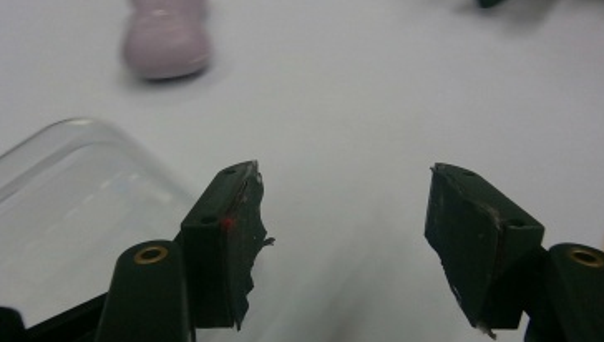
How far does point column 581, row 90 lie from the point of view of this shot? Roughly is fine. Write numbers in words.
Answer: twenty-one centimetres
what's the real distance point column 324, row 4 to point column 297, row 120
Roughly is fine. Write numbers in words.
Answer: twelve centimetres
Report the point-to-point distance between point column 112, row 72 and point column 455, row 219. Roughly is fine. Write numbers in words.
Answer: twenty-two centimetres
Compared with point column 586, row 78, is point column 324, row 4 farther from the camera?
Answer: yep
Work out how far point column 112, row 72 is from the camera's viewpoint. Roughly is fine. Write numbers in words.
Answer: twenty-three centimetres
